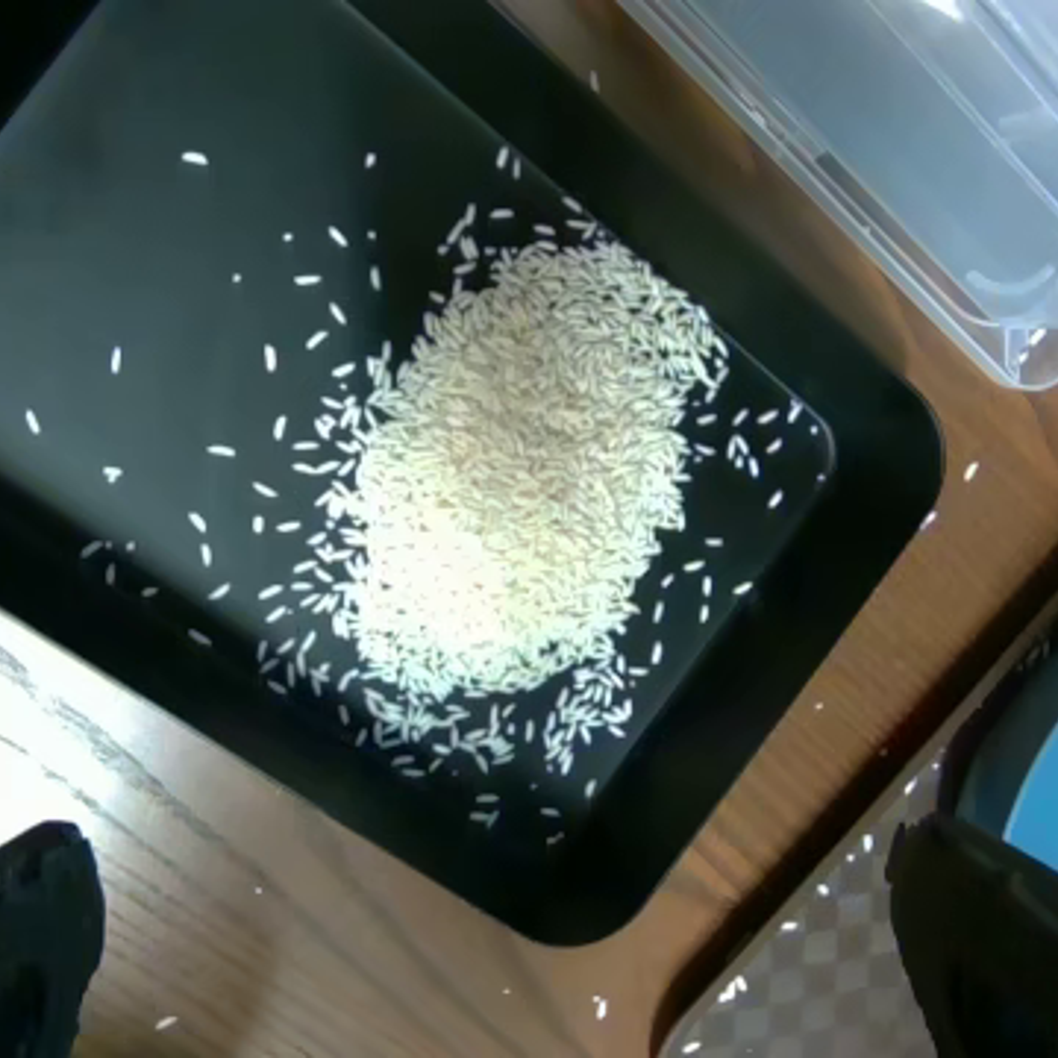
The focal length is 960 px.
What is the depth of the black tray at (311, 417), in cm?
24.6
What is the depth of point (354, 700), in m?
0.281
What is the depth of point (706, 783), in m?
0.281
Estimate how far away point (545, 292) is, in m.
0.277
